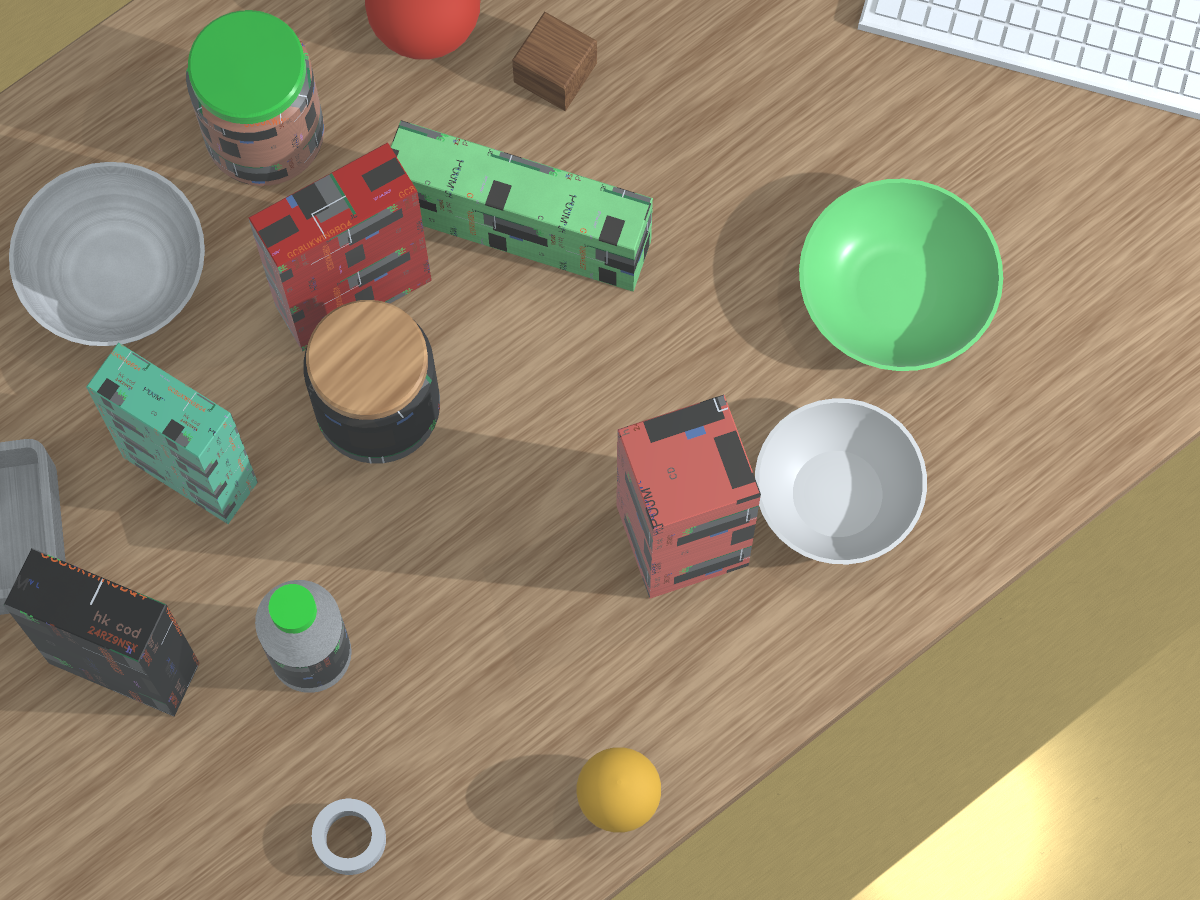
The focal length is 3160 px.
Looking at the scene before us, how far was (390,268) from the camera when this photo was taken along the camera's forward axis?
2.175m

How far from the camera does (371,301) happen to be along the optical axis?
83.51 inches

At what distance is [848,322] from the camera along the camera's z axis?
87.67 inches

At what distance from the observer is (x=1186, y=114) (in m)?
2.273

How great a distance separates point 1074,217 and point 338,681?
617 mm

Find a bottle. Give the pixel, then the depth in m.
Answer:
(303,636), 2.054 m

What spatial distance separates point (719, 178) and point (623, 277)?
4.38 inches

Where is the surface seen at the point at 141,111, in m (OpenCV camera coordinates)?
(-0.331, -0.244, 2.281)

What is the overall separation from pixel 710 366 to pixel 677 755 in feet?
0.913

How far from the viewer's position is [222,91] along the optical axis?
2149mm

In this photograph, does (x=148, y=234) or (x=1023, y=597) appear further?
(x=1023, y=597)

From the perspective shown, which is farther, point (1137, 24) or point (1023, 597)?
point (1023, 597)

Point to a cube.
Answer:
(554, 61)

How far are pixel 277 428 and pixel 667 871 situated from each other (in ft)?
2.746

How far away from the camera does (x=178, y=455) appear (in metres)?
2.070

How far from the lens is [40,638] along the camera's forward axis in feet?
6.795

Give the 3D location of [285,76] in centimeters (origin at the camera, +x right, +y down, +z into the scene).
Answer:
(-21.4, -25.4, 215.2)

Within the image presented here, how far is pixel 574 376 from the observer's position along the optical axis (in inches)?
87.54
